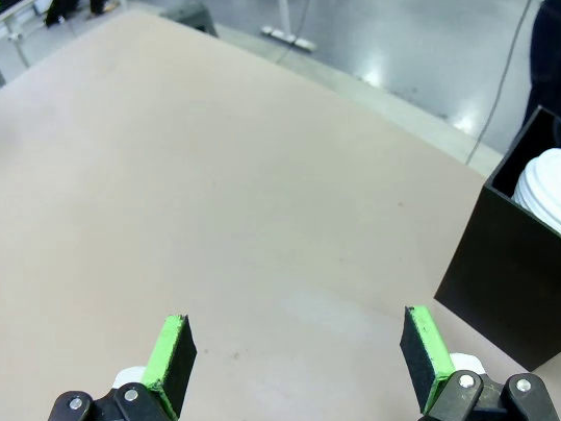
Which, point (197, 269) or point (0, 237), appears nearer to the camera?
point (197, 269)

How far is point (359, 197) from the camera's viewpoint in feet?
1.229

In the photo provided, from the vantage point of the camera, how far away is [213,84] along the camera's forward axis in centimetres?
53.8

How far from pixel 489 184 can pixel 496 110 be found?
1.982m

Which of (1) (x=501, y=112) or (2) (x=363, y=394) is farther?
(1) (x=501, y=112)

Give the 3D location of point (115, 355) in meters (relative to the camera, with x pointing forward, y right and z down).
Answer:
(0.301, -0.149, 0.128)

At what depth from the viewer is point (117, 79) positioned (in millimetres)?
608

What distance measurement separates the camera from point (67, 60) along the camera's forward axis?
0.728 m

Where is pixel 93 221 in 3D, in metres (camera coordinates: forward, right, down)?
(0.405, -0.218, 0.011)

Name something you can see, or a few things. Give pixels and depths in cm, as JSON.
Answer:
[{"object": "black box", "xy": [524, 279], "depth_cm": 19.8}]

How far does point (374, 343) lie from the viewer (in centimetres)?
28.3

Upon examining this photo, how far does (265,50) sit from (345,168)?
2.228 metres

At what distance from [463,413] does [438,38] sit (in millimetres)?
2789

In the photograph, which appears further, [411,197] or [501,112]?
[501,112]

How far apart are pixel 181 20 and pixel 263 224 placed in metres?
2.000

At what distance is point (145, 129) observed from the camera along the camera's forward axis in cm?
49.7

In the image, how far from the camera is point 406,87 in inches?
77.57

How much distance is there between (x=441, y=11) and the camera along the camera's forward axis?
2619 mm
